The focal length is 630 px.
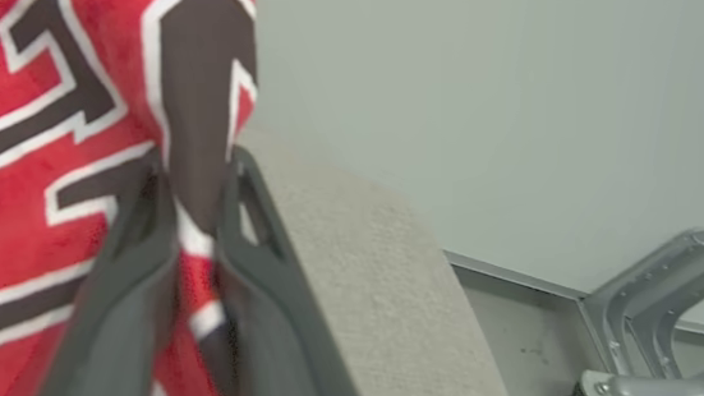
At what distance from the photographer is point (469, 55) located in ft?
2.052

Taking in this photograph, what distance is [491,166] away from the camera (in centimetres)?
77.0

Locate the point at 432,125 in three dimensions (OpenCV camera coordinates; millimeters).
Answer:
(83, -79, 697)

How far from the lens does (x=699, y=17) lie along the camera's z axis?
645mm

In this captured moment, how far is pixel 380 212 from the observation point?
344mm

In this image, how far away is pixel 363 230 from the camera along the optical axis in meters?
0.326

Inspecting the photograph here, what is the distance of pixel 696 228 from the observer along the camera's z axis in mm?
955

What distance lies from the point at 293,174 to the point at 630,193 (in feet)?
2.134

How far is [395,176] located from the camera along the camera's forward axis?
752mm

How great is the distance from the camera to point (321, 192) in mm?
329

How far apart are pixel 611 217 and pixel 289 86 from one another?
1.638 ft

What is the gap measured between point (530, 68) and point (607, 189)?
0.260 m

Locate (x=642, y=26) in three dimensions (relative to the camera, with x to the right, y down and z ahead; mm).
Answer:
(267, -164, 641)

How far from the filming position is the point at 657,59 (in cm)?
68.3

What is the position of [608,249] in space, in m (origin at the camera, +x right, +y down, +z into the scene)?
(0.340, 0.065, 0.959)
